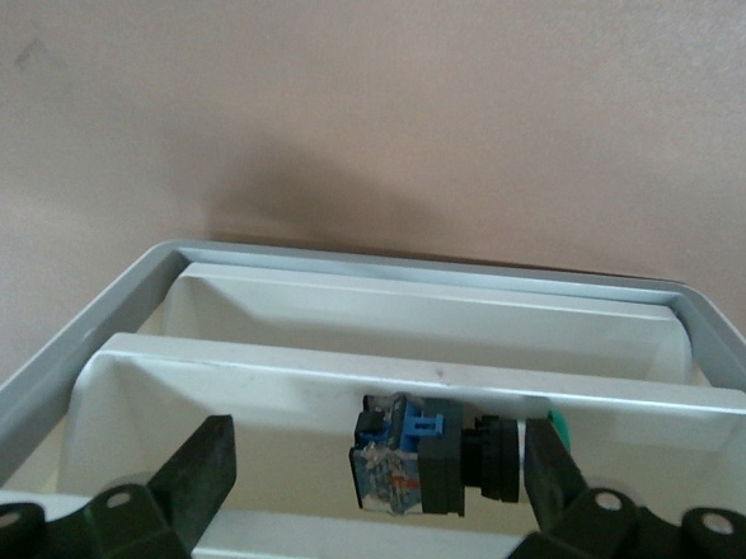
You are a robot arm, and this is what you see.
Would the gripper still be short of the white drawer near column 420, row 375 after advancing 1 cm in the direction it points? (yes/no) yes
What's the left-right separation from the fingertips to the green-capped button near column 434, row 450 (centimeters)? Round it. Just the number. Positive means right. +2
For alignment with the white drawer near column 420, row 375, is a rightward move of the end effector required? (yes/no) yes
